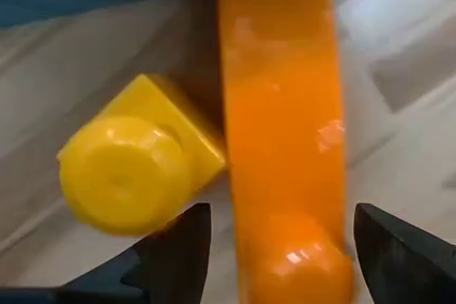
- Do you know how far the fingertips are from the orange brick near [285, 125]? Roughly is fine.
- roughly 3 centimetres
